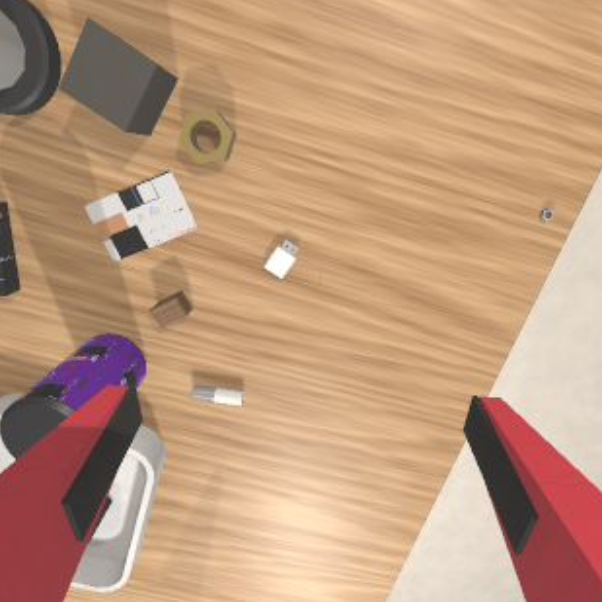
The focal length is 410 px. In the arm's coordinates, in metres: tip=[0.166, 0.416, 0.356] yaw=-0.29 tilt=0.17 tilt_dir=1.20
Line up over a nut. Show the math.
Nut: at (193, 129)
Spot straight below the gripper: (304, 225)
Error right in the image ≈ -0.093 m
Error up in the image ≈ 0.077 m
Image right, in the arm's axes = (cos(yaw), sin(yaw)) = (cos(-0.29), sin(-0.29)) = (0.958, -0.286)
Image up, in the arm's axes = (-sin(yaw), cos(yaw)) = (0.286, 0.958)
Move = error right × image right + error up × image up = -0.093 × (0.958, -0.286) + 0.077 × (0.286, 0.958) = (-0.067, 0.100) m
Goal = tip + move = (0.166, 0.416) + (-0.067, 0.100) = (0.099, 0.516) m
Length of the move = √((-0.067)² + 0.100²) = 0.120 m
Lined up to begin with (within 0.02 m)? 0.120 ≥ 0.02, so no
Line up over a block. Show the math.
Block: at (172, 308)
Spot straight below the gripper: (304, 225)
Error right in the image ≈ -0.118 m
Error up in the image ≈ -0.075 m
Image right, in the arm's axes = (cos(yaw), sin(yaw)) = (cos(-0.29), sin(-0.29)) = (0.958, -0.286)
Image up, in the arm's axes = (-sin(yaw), cos(yaw)) = (0.286, 0.958)
Move = error right × image right + error up × image up = -0.118 × (0.958, -0.286) + (-0.075) × (0.286, 0.958) = (-0.134, -0.038) m
Goal = tip + move = (0.166, 0.416) + (-0.134, -0.038) = (0.032, 0.378) m
Length of the move = √((-0.134)² + (-0.038)²) = 0.139 m
Lined up to begin with (within 0.02 m)? 0.139 ≥ 0.02, so no
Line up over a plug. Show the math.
Plug: at (281, 260)
Spot straight below the gripper: (304, 225)
Error right in the image ≈ -0.021 m
Error up in the image ≈ -0.030 m
Image right, in the arm's axes = (cos(yaw), sin(yaw)) = (cos(-0.29), sin(-0.29)) = (0.958, -0.286)
Image up, in the arm's axes = (-sin(yaw), cos(yaw)) = (0.286, 0.958)
Move = error right × image right + error up × image up = -0.021 × (0.958, -0.286) + (-0.030) × (0.286, 0.958) = (-0.029, -0.023) m
Goal = tip + move = (0.166, 0.416) + (-0.029, -0.023) = (0.137, 0.393) m
Length of the move = √((-0.029)² + (-0.023)²) = 0.037 m
Lined up to begin with (within 0.02 m)? 0.037 ≥ 0.02, so no
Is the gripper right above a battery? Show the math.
Battery: at (217, 394)
Spot straight below the gripper: (304, 225)
Error right in the image ≈ -0.083 m
Error up in the image ≈ -0.169 m
Image right, in the arm's axes = (cos(yaw), sin(yaw)) = (cos(-0.29), sin(-0.29)) = (0.958, -0.286)
Image up, in the arm's axes = (-sin(yaw), cos(yaw)) = (0.286, 0.958)
Move = error right × image right + error up × image up = -0.083 × (0.958, -0.286) + (-0.169) × (0.286, 0.958) = (-0.128, -0.138) m
Goal = tip + move = (0.166, 0.416) + (-0.128, -0.138) = (0.038, 0.278) m
Length of the move = √((-0.128)² + (-0.138)²) = 0.188 m
Lined up (within 0.02 m)? 0.188 ≥ 0.02, so no
